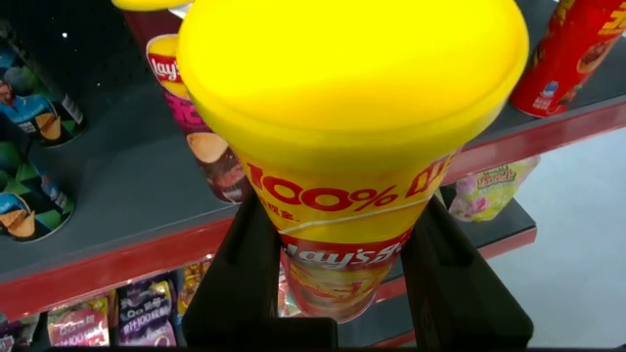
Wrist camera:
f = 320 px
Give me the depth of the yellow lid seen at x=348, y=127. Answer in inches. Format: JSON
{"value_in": 1.8}

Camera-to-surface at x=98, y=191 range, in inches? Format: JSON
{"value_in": 14.1}

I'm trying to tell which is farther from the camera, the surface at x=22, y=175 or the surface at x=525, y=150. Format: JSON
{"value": "surface at x=525, y=150"}

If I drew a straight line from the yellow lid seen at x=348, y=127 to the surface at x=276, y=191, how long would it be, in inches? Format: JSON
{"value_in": 0.9}

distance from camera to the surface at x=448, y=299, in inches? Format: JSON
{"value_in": 2.8}

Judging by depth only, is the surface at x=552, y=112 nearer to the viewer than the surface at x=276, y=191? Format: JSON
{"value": false}

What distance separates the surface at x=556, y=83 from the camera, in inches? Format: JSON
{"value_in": 14.2}

